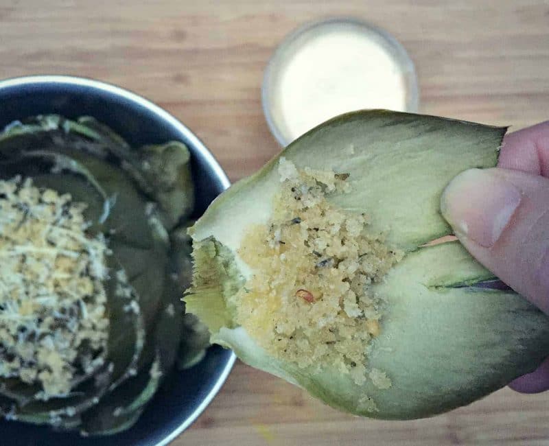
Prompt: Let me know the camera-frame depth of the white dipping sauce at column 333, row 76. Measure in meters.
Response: 0.375 m

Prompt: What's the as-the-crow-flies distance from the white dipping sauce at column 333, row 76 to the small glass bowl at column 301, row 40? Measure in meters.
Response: 0.025 m

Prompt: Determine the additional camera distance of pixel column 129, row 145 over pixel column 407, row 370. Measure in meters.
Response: 0.073 m

